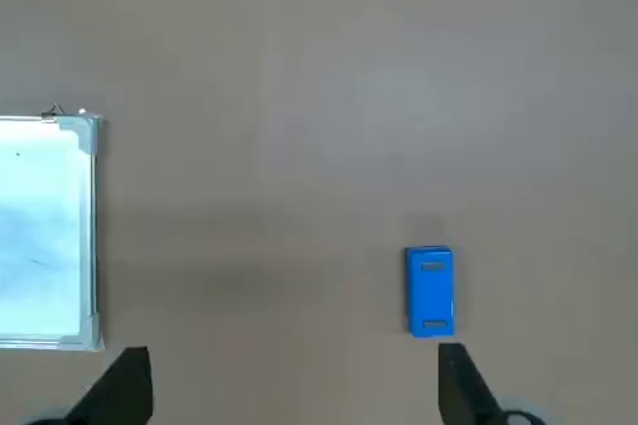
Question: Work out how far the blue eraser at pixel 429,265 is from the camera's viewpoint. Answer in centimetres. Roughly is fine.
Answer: 60

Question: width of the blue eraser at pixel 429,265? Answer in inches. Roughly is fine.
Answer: 2

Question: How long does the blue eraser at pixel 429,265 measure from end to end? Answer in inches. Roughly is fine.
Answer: 4

